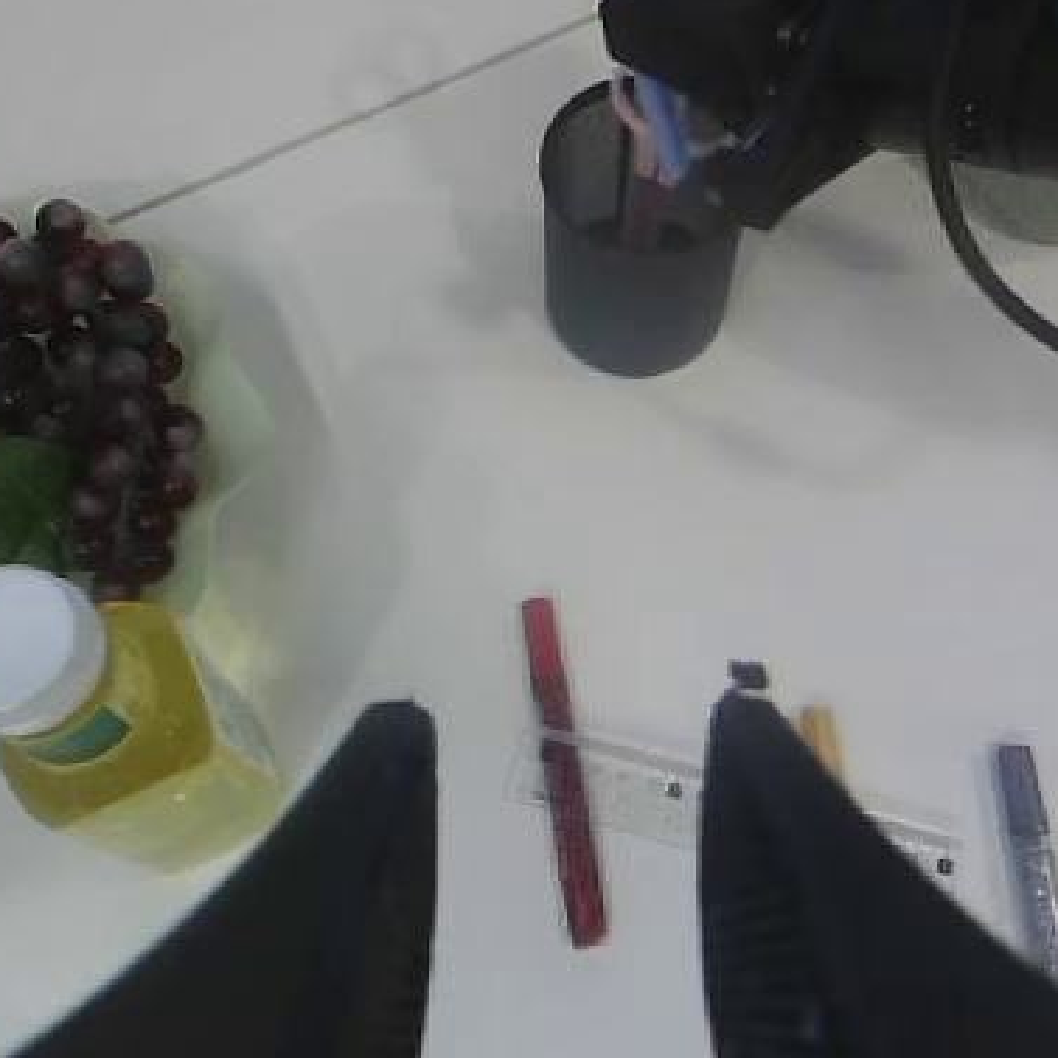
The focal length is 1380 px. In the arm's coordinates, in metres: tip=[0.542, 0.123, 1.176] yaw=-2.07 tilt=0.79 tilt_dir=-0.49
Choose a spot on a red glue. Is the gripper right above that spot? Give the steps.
Red glue: pixel (559, 773)
Where the gripper would land: (559, 988)
Offset right in the image ≈ -0.001 m
Offset up in the image ≈ 0.075 m
Image right, in the arm's axes = (cos(yaw), sin(yaw)) = (cos(-2.07), sin(-2.07)) = (-0.479, -0.878)
Image up, in the arm's axes = (-sin(yaw), cos(yaw)) = (0.878, -0.479)
Move = offset right × image right + offset up × image up = -0.001 × (-0.479, -0.878) + 0.075 × (0.878, -0.479) = (0.066, -0.035) m
Goal = tip + move = (0.542, 0.123) + (0.066, -0.035) = (0.608, 0.088) m
Distance to move = √(0.066² + (-0.035)²) = 0.075 m
Lined up (within 0.02 m)? 0.075 ≥ 0.02, so no
